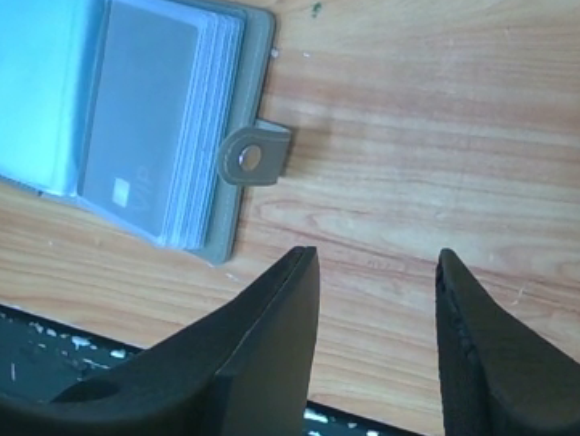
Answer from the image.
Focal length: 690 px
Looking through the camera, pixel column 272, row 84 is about 10.7 inches away.
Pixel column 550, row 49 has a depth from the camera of 8.5 inches.
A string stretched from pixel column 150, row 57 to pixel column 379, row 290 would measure 5.1 inches.
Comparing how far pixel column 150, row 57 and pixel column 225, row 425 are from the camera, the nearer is pixel column 225, row 425.
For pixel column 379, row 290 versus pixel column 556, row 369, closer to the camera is pixel column 556, row 369.
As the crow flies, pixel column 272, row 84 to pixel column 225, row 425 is 8.3 inches.
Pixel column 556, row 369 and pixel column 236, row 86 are 8.3 inches apart.
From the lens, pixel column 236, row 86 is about 10.7 inches away.
